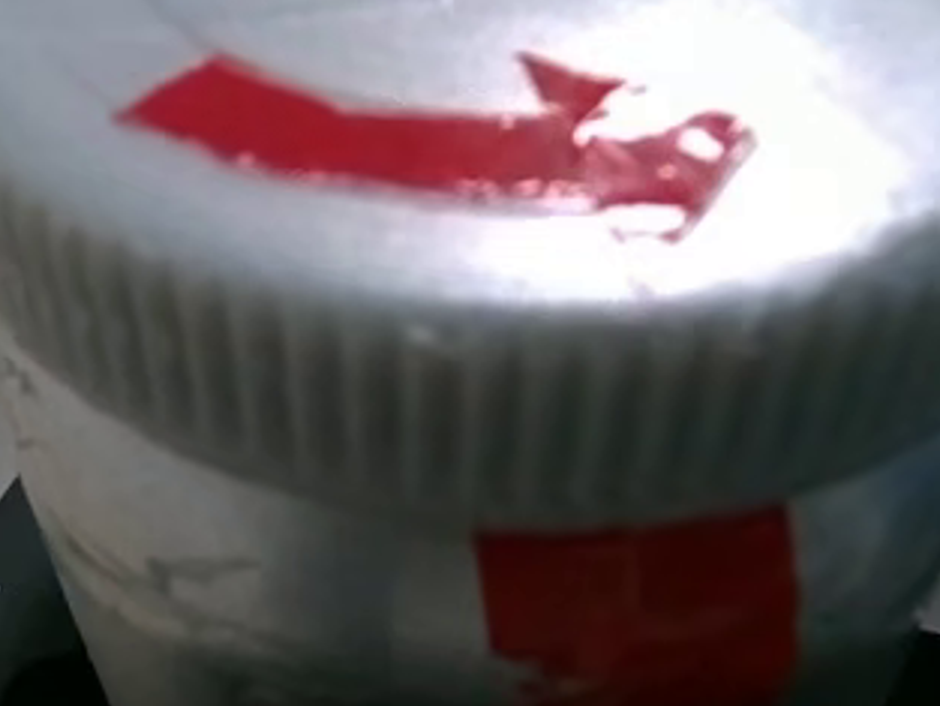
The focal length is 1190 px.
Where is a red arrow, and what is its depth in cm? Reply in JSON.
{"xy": [259, 124], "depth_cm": 5.4}
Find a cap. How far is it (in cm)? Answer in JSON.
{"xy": [488, 118], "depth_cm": 5.3}
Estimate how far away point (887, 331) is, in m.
0.050
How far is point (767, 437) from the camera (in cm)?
5.2
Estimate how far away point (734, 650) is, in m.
0.061
